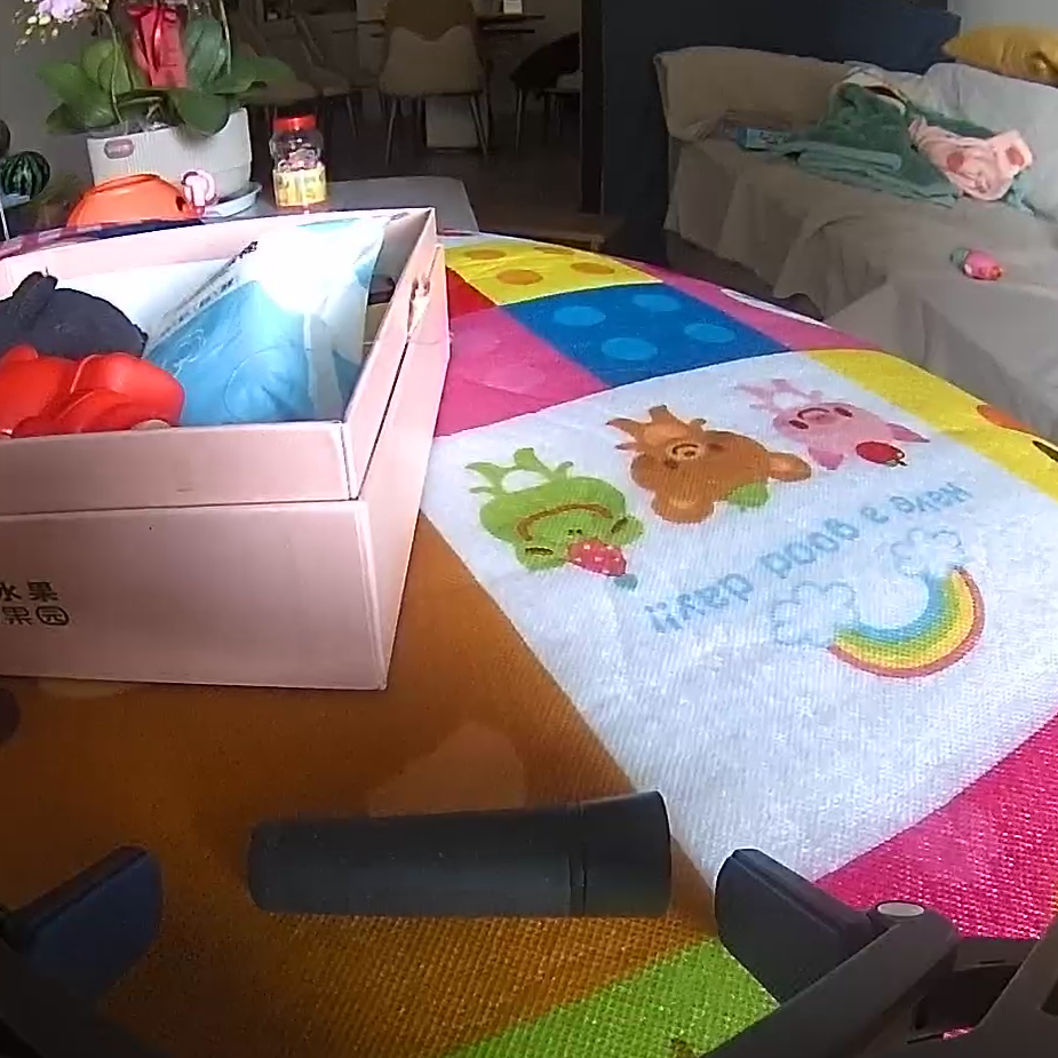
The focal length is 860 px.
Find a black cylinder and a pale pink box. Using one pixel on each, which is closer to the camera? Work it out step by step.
Black cylinder: pixel (598, 858), depth ~ 13.4 cm
Pale pink box: pixel (173, 554), depth ~ 17.3 cm
Depths: 13.4 < 17.3
Closer: black cylinder
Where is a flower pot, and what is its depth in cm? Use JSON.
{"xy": [160, 150], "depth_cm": 101.3}
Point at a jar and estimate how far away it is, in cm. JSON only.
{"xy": [300, 182], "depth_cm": 111.9}
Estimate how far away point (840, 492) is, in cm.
24.3
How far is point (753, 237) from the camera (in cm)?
124.2
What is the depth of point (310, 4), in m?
4.148
